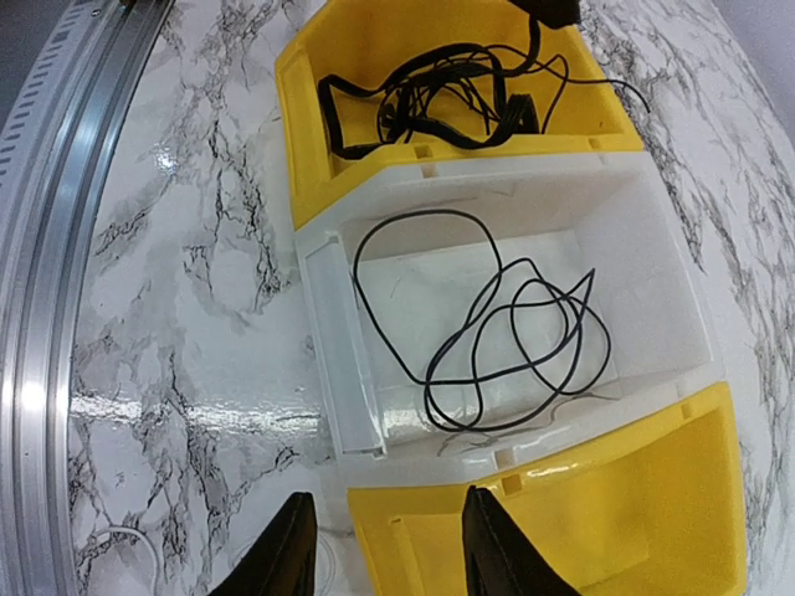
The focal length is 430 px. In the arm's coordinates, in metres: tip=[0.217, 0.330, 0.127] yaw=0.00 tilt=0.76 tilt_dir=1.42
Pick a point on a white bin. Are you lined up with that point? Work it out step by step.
White bin: at (575, 214)
Where the gripper would land if lowered vertically: (366, 476)
Error right in the image ≈ 0.120 m
Error up in the image ≈ 0.131 m
Image right, in the arm's axes = (cos(yaw), sin(yaw)) = (cos(0.00), sin(0.00)) = (1.000, 0.000)
Image up, in the arm's axes = (-sin(yaw), cos(yaw)) = (0.000, 1.000)
Move = error right * image right + error up * image up = 0.120 * (1.000, 0.000) + 0.131 * (0.000, 1.000) = (0.120, 0.131) m
Target = tip + move = (0.217, 0.330) + (0.120, 0.131) = (0.337, 0.461) m
Length of the move = sqrt(0.120^2 + 0.131^2) = 0.178 m
Lined up (within 0.02 m)? 0.178 >= 0.02, so no
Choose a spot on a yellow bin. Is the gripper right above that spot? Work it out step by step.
Yellow bin: at (634, 512)
Where the gripper would land if lowered vertically: (366, 476)
Error right in the image ≈ 0.164 m
Error up in the image ≈ -0.046 m
Image right, in the arm's axes = (cos(yaw), sin(yaw)) = (cos(0.00), sin(0.00)) = (1.000, 0.000)
Image up, in the arm's axes = (-sin(yaw), cos(yaw)) = (0.000, 1.000)
Move = error right * image right + error up * image up = 0.164 * (1.000, 0.000) + (-0.046) * (0.000, 1.000) = (0.164, -0.046) m
Target = tip + move = (0.217, 0.330) + (0.164, -0.046) = (0.381, 0.284) m
Length of the move = sqrt(0.164^2 + (-0.046)^2) = 0.170 m
Lined up (within 0.02 m)? 0.170 >= 0.02, so no
